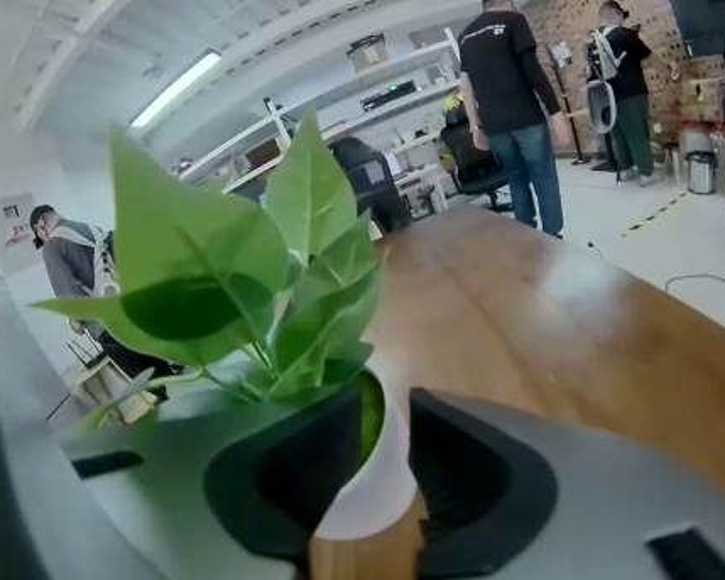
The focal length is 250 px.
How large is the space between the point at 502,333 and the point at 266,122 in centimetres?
279.7

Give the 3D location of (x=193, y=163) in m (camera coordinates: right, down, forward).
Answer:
(-2.035, -1.428, 2.517)

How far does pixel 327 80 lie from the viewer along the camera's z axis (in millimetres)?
3624

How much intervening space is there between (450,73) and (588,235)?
2135 millimetres

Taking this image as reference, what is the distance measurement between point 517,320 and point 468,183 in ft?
6.980

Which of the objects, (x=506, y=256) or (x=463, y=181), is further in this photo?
(x=463, y=181)

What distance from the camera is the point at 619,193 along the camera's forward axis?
151.0cm

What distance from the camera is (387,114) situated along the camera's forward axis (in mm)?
2293

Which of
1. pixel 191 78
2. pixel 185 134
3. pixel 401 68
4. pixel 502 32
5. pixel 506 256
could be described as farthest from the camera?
pixel 185 134

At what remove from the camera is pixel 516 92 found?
2.996 feet

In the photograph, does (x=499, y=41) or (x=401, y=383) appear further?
(x=499, y=41)

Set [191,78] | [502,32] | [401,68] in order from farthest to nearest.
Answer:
[401,68], [191,78], [502,32]

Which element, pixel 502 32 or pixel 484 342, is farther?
pixel 502 32

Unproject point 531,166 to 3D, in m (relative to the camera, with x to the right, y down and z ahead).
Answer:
(0.919, -0.654, 1.112)

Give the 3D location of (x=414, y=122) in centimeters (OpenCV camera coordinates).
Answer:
(74.5, -244.2, 319.6)

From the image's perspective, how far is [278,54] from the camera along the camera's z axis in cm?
224.0

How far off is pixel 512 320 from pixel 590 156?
4051 mm

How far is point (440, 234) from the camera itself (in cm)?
51.6

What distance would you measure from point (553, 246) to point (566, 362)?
0.665ft

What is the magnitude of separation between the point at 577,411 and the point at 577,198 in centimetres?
266.4

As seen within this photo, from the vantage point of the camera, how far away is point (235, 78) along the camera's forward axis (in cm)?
235.3

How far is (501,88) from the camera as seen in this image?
0.947m

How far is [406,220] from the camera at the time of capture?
142.6cm
